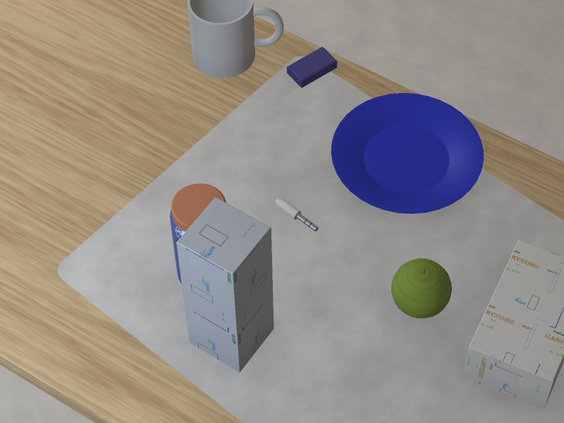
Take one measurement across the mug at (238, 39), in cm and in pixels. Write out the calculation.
Real size ≈ 11.0 cm
Endpoints: (191, 39), (278, 39)
Apparent size = 278 − 191 = 87 px
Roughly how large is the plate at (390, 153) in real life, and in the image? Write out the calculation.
Real size ≈ 18.0 cm
Endpoints: (331, 153), (483, 153)
Apparent size = 483 − 331 = 152 px
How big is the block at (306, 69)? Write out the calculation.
Real size ≈ 5.9 cm
Endpoints: (292, 78), (331, 55)
Apparent size = √((331 − 292)² + (78 − 55)²) = 45 px
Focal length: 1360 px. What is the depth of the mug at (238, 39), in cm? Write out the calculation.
Distance = focal length × real size ÷ apparent size = 1360 × 11.0 ÷ 87 = 172.0 cm
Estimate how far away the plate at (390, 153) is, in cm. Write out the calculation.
Distance = focal length × real size ÷ apparent size = 1360 × 18.0 ÷ 152 = 161.1 cm
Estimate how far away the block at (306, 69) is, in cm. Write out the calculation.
Distance = focal length × real size ÷ apparent size = 1360 × 5.9 ÷ 45 = 178.3 cm
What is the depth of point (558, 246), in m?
1.56
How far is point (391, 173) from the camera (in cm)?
162.1
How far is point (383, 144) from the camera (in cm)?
164.5
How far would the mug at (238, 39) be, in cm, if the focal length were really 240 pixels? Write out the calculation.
Distance = focal length × real size ÷ apparent size = 240 × 11.0 ÷ 87 = 30.3 cm
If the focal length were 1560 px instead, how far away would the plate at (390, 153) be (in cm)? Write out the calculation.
Distance = focal length × real size ÷ apparent size = 1560 × 18.0 ÷ 152 = 184.7 cm
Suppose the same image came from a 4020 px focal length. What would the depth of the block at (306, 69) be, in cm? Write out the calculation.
Distance = focal length × real size ÷ apparent size = 4020 × 5.9 ÷ 45 = 527.1 cm
